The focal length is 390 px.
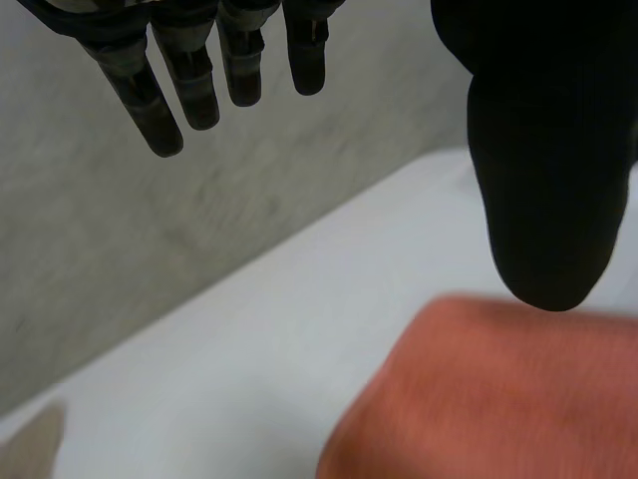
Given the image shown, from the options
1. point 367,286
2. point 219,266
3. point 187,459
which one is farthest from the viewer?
point 219,266

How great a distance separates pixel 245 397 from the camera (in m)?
0.370

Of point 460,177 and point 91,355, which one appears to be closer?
point 91,355

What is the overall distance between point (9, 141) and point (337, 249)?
465 millimetres

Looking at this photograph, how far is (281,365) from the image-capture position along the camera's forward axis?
15.52 inches

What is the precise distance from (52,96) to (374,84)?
0.606 meters

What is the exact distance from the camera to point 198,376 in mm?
432

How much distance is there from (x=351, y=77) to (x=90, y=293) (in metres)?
0.636

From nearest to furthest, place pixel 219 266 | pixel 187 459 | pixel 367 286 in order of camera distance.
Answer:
pixel 187 459 → pixel 367 286 → pixel 219 266

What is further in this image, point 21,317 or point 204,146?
point 204,146

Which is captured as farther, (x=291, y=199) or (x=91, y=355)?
(x=291, y=199)

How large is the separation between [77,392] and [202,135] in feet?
1.376

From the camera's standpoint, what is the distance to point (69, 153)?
542 millimetres

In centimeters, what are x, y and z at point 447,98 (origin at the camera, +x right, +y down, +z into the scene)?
(32.9, -37.4, 100.8)

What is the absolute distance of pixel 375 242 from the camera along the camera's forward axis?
57.9 centimetres

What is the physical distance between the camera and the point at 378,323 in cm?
39.6

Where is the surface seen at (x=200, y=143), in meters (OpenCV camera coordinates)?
(-0.198, -0.166, 0.649)

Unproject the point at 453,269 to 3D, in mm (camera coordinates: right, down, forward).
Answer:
(148, 30, 435)

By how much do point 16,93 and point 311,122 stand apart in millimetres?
465

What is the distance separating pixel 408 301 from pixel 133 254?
0.429m

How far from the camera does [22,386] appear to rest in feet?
1.752

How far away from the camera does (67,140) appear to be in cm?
53.9

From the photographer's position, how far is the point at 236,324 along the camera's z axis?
51.0 centimetres
